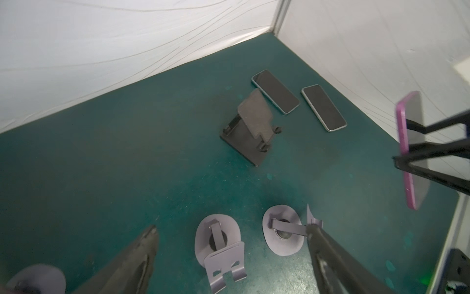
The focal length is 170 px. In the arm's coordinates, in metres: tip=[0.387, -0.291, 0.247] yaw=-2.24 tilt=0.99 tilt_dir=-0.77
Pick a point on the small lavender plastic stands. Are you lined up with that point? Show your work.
Small lavender plastic stands: pixel (225, 262)
Spot straight below the gripper: (211, 239)
Offset right in the image ≈ 0.020 m
Offset up in the image ≈ -0.027 m
Image right, in the arm's axes = (cos(yaw), sin(yaw)) = (cos(-2.24), sin(-2.24)) = (-0.620, -0.784)
Image up, in the arm's axes = (-sin(yaw), cos(yaw)) = (0.784, -0.620)
Move = offset right · image right + offset up · image up = 0.020 · (-0.620, -0.784) + (-0.027) · (0.784, -0.620) = (-0.034, 0.001) m
New position = tip + move = (0.387, -0.291) + (-0.034, 0.001) = (0.353, -0.290) m
Length of the move = √((-0.034)² + 0.001²) = 0.034 m
Lined up (within 0.02 m)? 0.034 ≥ 0.02, so no
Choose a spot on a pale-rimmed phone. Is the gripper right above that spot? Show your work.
Pale-rimmed phone: pixel (276, 91)
Spot straight below the gripper: (211, 239)
Offset right in the image ≈ 0.171 m
Offset up in the image ≈ 0.351 m
Image right, in the arm's axes = (cos(yaw), sin(yaw)) = (cos(-2.24), sin(-2.24)) = (-0.620, -0.784)
Image up, in the arm's axes = (-sin(yaw), cos(yaw)) = (0.784, -0.620)
Move = offset right · image right + offset up · image up = 0.171 · (-0.620, -0.784) + 0.351 · (0.784, -0.620) = (0.169, -0.352) m
New position = tip + move = (0.387, -0.291) + (0.169, -0.352) = (0.556, -0.643) m
Length of the move = √(0.169² + (-0.352)²) = 0.390 m
Lined up (within 0.02 m)? 0.390 ≥ 0.02, so no
